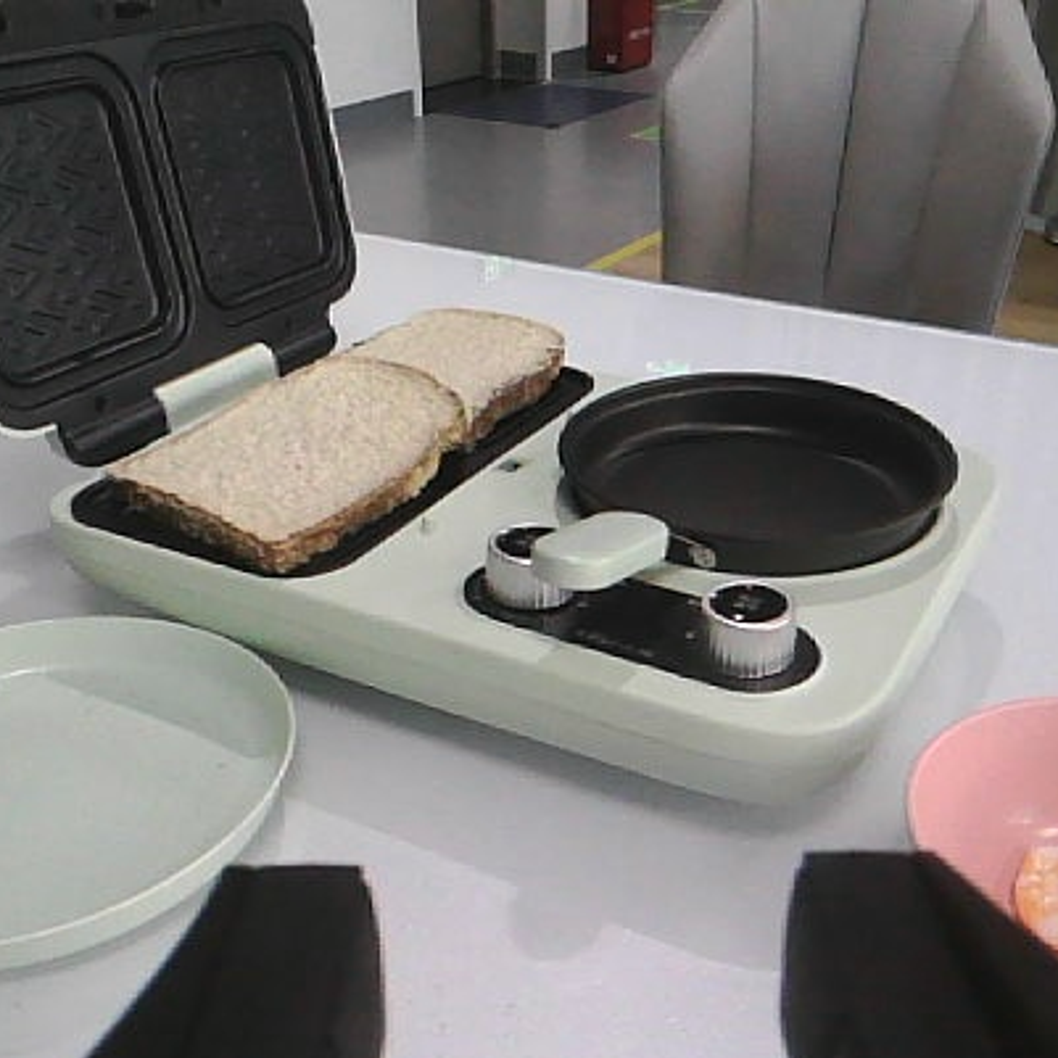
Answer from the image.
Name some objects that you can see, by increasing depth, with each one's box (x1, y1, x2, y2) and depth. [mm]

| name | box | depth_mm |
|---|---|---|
| bread slice | [108, 356, 464, 573] | 531 |
| black frying pan | [559, 372, 958, 575] | 573 |
| bread slice | [348, 309, 565, 446] | 635 |
| gray chair | [662, 0, 1053, 332] | 1740 |

